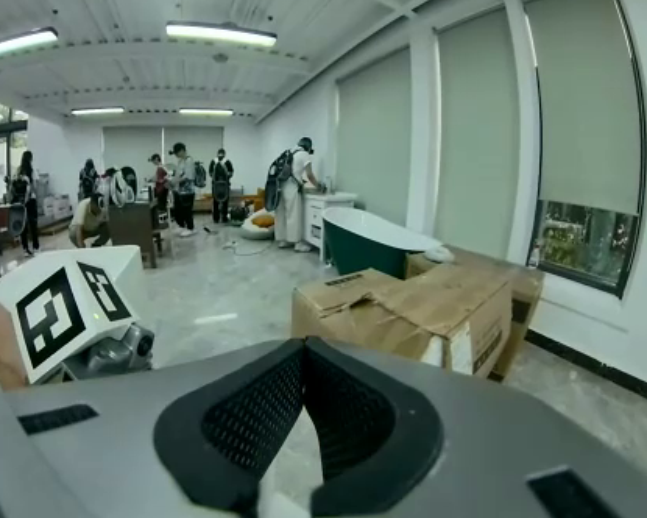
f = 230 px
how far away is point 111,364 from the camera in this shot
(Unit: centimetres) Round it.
12 centimetres
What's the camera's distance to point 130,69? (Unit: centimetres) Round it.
222 centimetres
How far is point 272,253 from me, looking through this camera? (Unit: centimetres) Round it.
297 centimetres
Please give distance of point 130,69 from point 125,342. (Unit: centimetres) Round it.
460 centimetres
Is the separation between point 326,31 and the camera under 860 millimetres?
nope
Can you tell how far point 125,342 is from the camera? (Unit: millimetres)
141 millimetres
